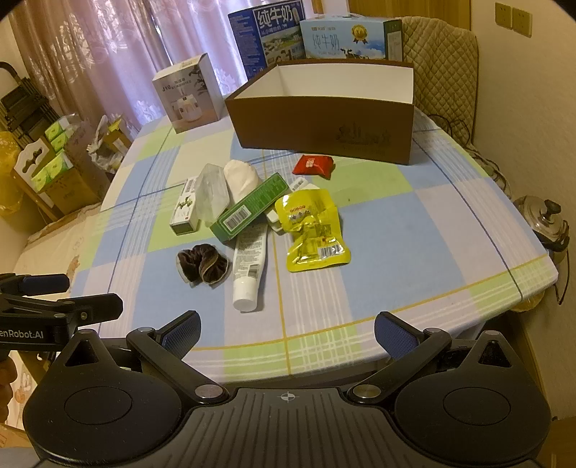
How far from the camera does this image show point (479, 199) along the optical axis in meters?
0.338

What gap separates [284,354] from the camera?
0.269m

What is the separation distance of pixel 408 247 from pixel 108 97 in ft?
6.368

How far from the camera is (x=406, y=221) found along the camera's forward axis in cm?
34.2

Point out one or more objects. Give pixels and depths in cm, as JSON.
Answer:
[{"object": "open brown box", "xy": [320, 125], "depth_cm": 42.0}]

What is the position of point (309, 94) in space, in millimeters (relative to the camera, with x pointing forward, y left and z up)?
(611, -55, 398)

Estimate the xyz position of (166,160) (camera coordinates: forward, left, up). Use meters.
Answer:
(0.584, 0.297, 0.217)

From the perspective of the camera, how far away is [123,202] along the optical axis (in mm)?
521

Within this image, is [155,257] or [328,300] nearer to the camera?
[328,300]

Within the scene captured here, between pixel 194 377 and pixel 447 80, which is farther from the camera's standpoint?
pixel 447 80

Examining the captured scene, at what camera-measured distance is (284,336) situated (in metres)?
0.282

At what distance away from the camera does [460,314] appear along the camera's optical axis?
250 millimetres

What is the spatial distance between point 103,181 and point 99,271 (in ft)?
3.561

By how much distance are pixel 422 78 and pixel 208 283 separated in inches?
36.40

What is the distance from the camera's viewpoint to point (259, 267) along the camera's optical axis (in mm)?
328

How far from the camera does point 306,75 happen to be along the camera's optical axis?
0.564 metres

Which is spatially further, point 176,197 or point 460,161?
point 176,197

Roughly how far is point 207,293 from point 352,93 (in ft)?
1.825
